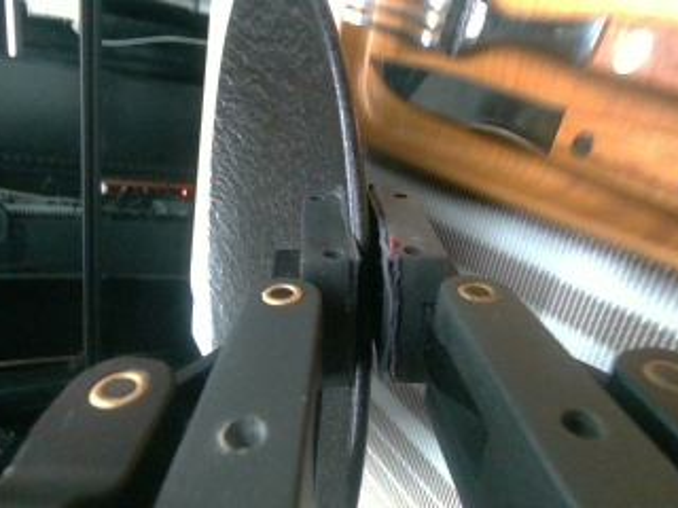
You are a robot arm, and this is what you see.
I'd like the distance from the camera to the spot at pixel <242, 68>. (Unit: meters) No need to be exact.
approx. 0.19 meters
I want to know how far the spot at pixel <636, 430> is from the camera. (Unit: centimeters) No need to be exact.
approx. 5 centimeters
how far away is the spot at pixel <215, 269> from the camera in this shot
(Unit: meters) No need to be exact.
approx. 0.24 meters
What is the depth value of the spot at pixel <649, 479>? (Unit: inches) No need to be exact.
approx. 2 inches
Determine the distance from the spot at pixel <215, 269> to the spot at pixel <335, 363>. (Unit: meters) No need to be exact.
approx. 0.16 meters
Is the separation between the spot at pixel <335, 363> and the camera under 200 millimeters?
yes
